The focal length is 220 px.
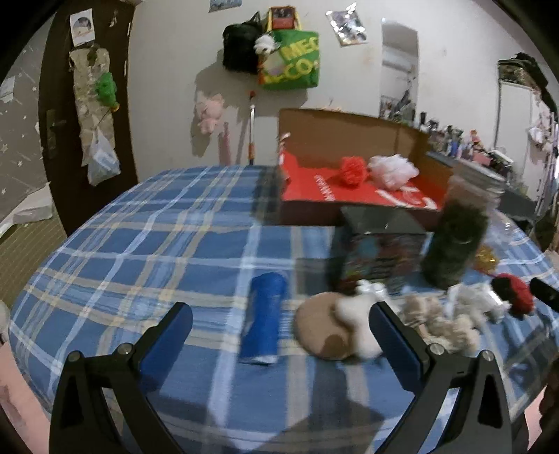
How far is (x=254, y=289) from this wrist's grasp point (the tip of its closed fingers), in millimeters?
40

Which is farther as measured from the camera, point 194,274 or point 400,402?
point 194,274

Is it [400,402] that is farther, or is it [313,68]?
[313,68]

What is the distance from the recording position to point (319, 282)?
0.185 meters

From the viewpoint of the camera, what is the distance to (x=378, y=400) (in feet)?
0.317

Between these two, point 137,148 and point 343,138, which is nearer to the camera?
point 343,138

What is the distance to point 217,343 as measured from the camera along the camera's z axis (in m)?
0.132

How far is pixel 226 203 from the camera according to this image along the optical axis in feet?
1.020

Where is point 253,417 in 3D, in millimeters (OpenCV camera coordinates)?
(-15, 100, 92)

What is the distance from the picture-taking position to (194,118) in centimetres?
116.2

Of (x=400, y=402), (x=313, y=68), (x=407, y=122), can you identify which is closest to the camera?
(x=400, y=402)

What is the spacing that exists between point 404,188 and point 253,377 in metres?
0.455

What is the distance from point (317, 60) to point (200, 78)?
0.734 m

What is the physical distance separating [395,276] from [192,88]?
150.2cm

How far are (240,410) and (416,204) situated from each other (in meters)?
0.400

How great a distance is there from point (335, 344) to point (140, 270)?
7.61 inches

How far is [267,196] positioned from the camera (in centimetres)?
32.9

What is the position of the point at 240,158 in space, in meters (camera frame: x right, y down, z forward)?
(-0.265, -0.562, 1.332)

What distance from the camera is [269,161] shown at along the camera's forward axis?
1.352 meters

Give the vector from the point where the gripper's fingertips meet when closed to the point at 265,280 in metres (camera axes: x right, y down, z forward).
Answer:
(-0.011, -0.005, 0.035)

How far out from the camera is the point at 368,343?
11.4cm

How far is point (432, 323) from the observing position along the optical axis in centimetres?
13.2

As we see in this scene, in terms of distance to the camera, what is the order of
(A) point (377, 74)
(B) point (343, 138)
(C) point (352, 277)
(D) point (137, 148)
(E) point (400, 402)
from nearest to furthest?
(E) point (400, 402)
(C) point (352, 277)
(B) point (343, 138)
(A) point (377, 74)
(D) point (137, 148)

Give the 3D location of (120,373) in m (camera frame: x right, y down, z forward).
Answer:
(-0.053, 0.044, 0.046)

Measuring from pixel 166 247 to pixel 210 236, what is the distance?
55mm

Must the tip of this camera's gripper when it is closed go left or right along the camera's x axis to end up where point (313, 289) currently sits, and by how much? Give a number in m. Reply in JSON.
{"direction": "right", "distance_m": 0.029}

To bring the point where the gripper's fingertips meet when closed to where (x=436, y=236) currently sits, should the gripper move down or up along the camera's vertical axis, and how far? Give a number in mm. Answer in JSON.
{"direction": "up", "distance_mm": 41}
